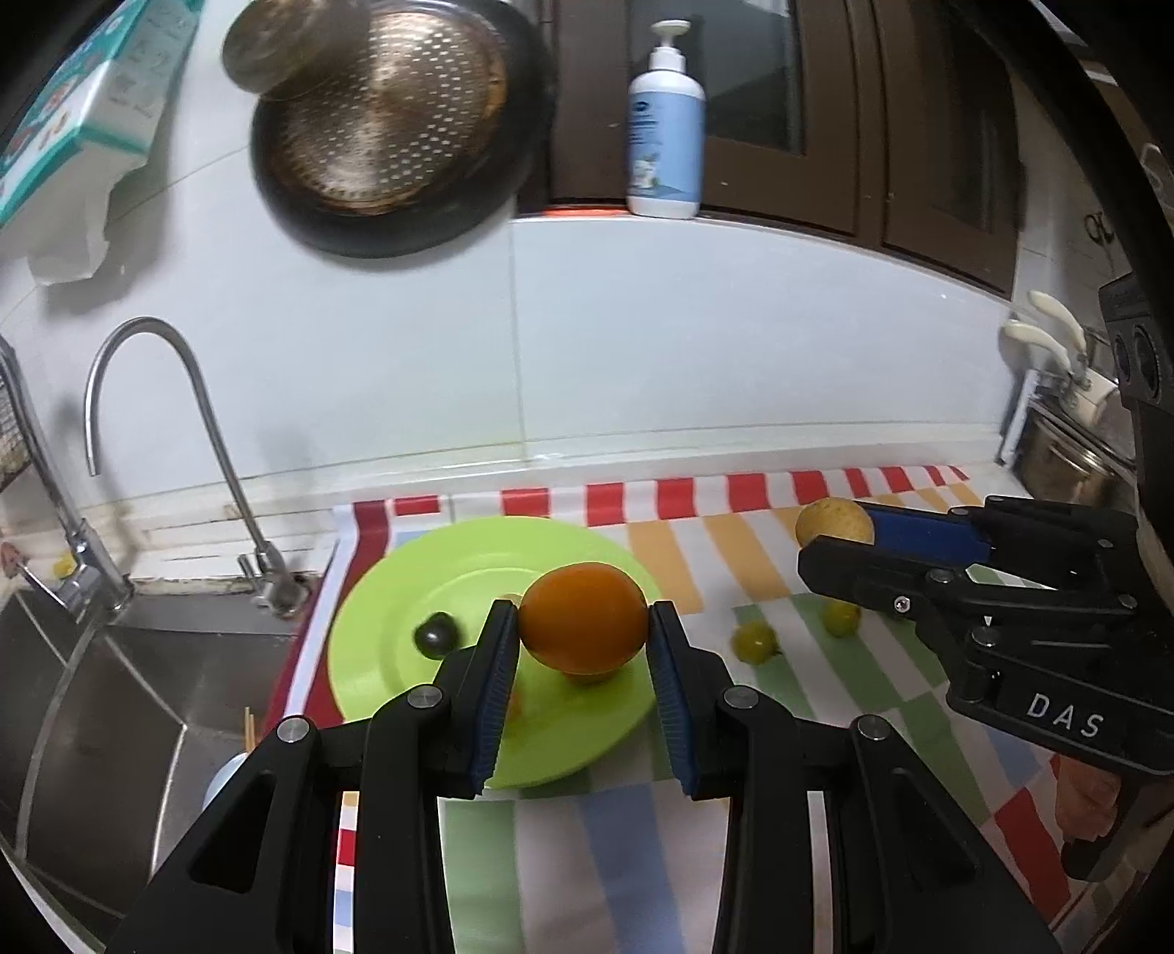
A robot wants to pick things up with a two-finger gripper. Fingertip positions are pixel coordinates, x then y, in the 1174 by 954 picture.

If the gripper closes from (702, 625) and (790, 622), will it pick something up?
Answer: No

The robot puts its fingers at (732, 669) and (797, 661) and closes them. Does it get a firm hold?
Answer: No

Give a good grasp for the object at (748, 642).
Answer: [[716, 639], [787, 660]]

